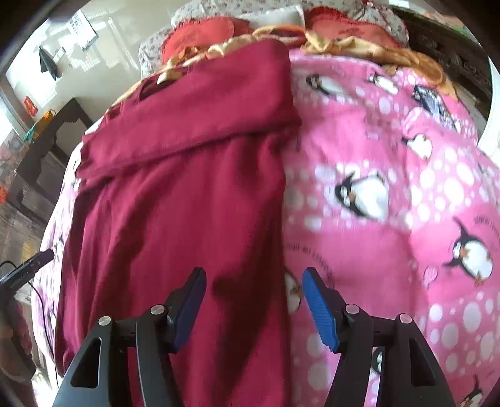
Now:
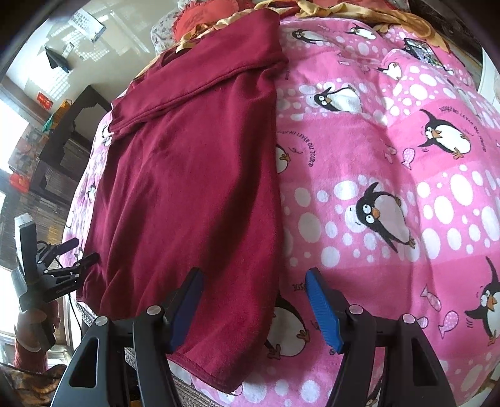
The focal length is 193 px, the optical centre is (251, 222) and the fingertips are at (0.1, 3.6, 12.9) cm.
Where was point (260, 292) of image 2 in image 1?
out of view
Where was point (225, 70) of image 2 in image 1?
[216, 127]
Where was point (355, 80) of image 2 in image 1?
[384, 164]
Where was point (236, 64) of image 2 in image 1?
[232, 121]
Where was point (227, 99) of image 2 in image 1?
[216, 173]
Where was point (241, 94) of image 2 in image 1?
[237, 171]
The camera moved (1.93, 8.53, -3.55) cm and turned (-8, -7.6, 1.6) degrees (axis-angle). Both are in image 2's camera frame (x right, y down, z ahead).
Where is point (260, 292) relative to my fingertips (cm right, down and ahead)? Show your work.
Match in image 1: out of view, so can't triangulate
Depth by eye: about 11.7 cm
Right of the camera: about 0.6 cm
Down from the camera: about 4.4 cm
From the fingertips = (right, down, depth) - fingertips = (0.6, 4.4, 11.7) - (0.1, 3.6, 12.9) = (0.5, 0.8, -1.2) cm
Between the fingers? yes
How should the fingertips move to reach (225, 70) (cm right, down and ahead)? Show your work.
Match in image 1: (216, 127)
Lens distortion: too large to triangulate
Depth by eye: about 20.0 cm
Right of the camera: about -3.5 cm
Down from the camera: about -20.5 cm
From the fingertips = (right, down, depth) - fingertips = (-3.5, -20.5, 20.0) - (0.1, 3.6, 12.9) = (-3.6, -24.1, 7.1) cm
Between the fingers? no
